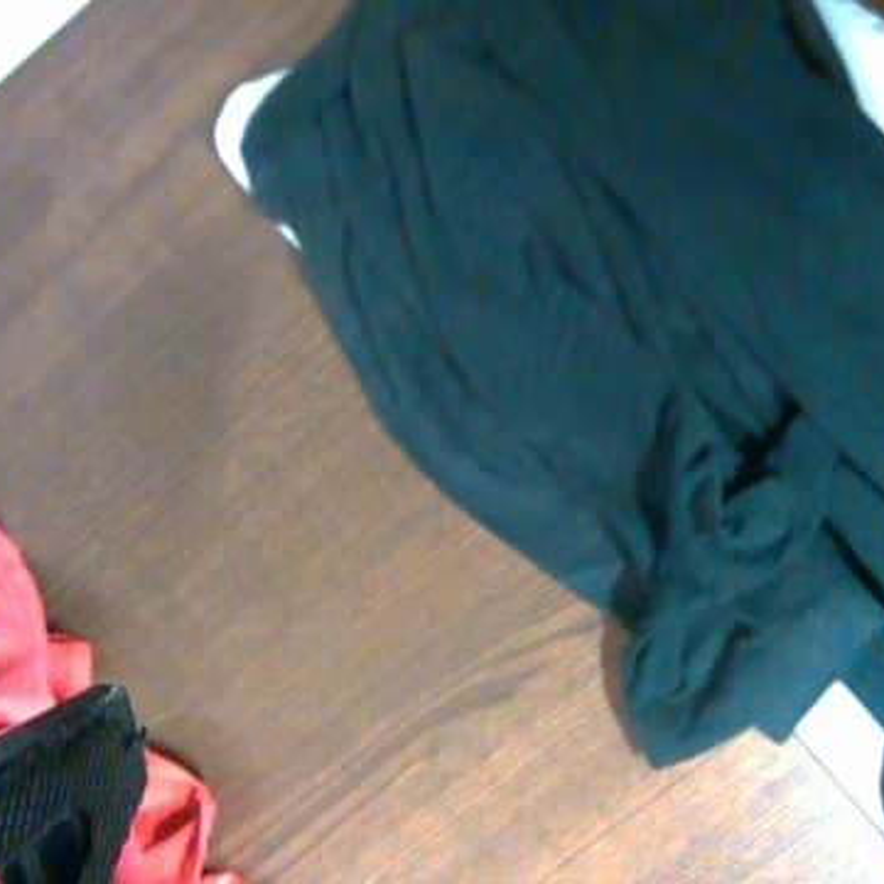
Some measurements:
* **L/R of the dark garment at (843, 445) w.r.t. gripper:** right
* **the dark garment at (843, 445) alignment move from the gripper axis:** 5.5 in right, 2.8 in down
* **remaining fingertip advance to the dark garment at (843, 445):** 9.2 in
